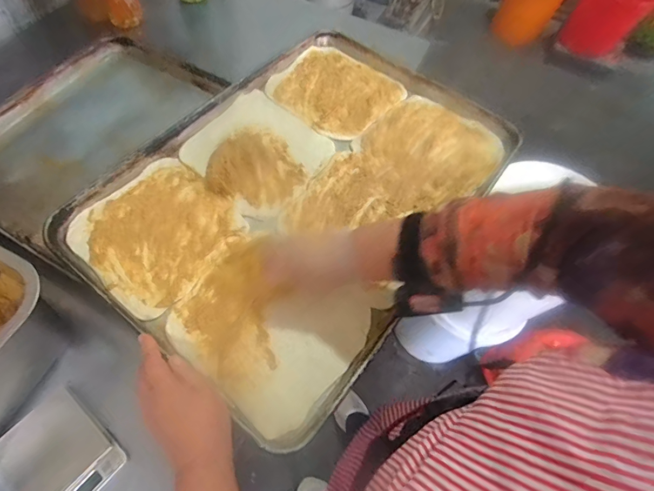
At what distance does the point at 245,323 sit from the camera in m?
0.44

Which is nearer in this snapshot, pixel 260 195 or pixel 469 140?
pixel 260 195

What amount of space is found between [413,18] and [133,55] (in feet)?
5.23

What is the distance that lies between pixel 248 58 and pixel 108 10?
14.19 inches

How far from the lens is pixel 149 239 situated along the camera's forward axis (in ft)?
1.57

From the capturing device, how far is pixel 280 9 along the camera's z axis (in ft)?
3.24

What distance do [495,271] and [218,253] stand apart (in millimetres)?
310

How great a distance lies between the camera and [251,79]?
0.64 m

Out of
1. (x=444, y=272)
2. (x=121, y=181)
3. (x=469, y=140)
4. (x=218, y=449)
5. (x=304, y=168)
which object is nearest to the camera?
(x=218, y=449)

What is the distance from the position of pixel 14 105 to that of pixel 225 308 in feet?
1.67

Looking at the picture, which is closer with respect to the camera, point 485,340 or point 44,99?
point 44,99

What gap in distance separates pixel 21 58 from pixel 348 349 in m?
0.87

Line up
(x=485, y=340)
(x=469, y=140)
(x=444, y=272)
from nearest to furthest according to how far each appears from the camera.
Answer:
1. (x=444, y=272)
2. (x=469, y=140)
3. (x=485, y=340)

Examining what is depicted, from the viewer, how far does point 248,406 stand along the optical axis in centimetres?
40.4

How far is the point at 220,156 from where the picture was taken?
0.55m

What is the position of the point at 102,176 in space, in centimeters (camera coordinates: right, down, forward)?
(-29.7, -9.1, 48.9)

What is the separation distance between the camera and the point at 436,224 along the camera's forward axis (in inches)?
14.82

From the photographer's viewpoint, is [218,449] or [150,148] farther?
[150,148]

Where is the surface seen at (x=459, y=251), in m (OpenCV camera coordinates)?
(0.116, 0.005, 0.362)

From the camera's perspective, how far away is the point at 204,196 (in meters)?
0.53

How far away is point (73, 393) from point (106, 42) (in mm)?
595

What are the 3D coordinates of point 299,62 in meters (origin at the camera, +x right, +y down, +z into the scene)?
(-0.050, -0.321, 0.689)

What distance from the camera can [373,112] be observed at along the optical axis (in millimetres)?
652
